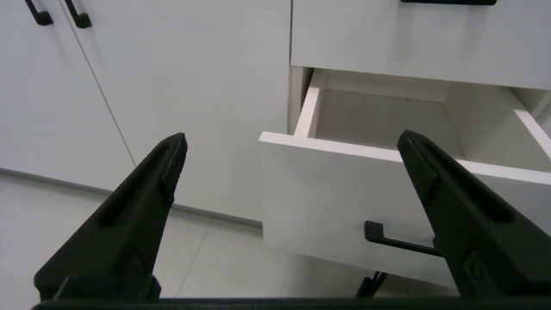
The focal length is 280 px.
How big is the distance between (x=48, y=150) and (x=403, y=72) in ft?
2.83

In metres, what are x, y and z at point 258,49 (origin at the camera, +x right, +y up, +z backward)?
(-0.023, 0.170, -0.436)

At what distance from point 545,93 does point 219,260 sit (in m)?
0.74

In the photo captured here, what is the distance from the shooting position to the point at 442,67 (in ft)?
1.29

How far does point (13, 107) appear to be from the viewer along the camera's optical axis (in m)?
0.67

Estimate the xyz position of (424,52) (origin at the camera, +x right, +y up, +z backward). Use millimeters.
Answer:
(210, 148, -385)

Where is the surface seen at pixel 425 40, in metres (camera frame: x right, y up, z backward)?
(0.207, 0.161, -0.376)

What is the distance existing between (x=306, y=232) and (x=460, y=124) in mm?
408

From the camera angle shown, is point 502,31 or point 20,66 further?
point 20,66

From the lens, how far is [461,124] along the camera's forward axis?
56.3cm

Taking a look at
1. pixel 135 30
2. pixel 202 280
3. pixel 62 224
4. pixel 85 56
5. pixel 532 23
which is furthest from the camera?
pixel 62 224

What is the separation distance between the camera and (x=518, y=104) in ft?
1.39

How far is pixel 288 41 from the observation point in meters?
0.42

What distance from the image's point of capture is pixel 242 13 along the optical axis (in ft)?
1.34

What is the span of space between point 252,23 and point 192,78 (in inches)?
6.00

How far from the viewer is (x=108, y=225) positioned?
0.268 feet

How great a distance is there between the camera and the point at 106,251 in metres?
0.07

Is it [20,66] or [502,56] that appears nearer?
[502,56]

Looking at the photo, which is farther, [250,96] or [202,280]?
[202,280]

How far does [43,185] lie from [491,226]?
1.20 meters

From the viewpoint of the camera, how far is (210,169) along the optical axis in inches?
25.00

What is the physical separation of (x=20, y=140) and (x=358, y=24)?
887 millimetres

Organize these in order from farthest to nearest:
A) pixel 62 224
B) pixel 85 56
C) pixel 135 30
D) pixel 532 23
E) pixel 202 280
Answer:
pixel 62 224
pixel 202 280
pixel 85 56
pixel 135 30
pixel 532 23
